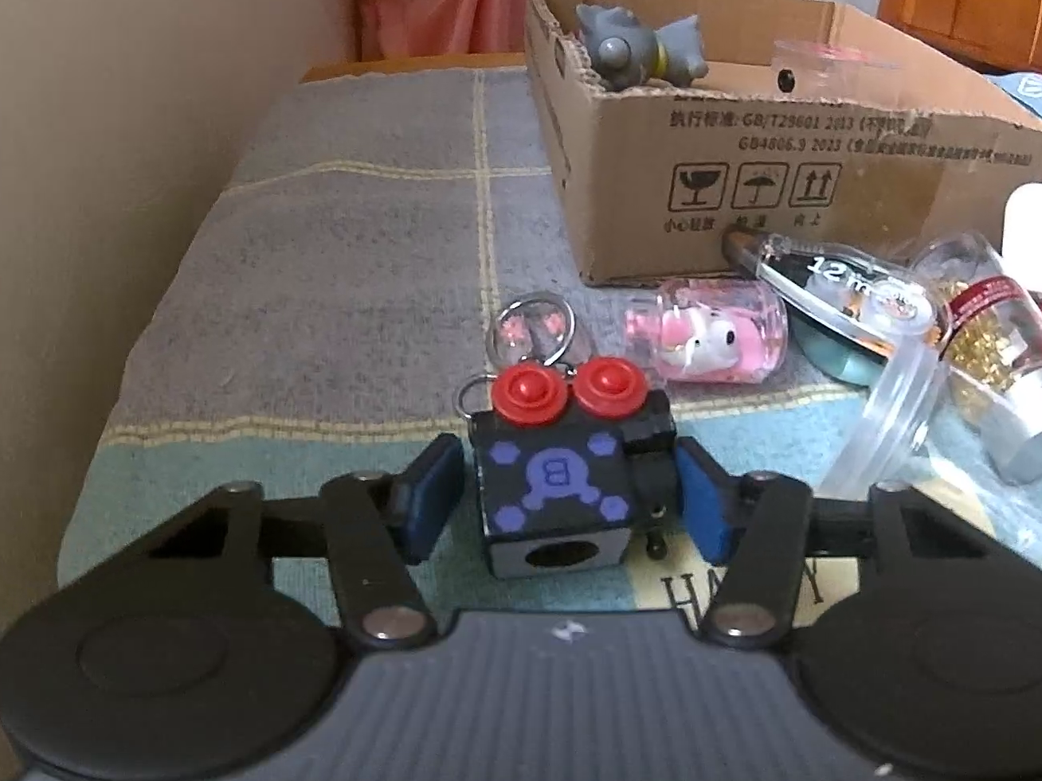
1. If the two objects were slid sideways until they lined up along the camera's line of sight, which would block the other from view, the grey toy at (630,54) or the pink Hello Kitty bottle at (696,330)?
the pink Hello Kitty bottle
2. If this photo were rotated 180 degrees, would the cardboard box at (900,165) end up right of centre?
no
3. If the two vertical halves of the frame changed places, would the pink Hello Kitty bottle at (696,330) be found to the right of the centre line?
no
